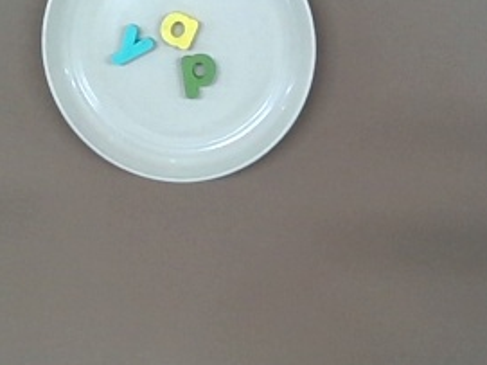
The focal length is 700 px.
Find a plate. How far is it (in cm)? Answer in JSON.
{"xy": [180, 99], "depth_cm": 53.3}
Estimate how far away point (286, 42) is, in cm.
51.1
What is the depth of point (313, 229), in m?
0.56
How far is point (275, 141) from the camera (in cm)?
52.2
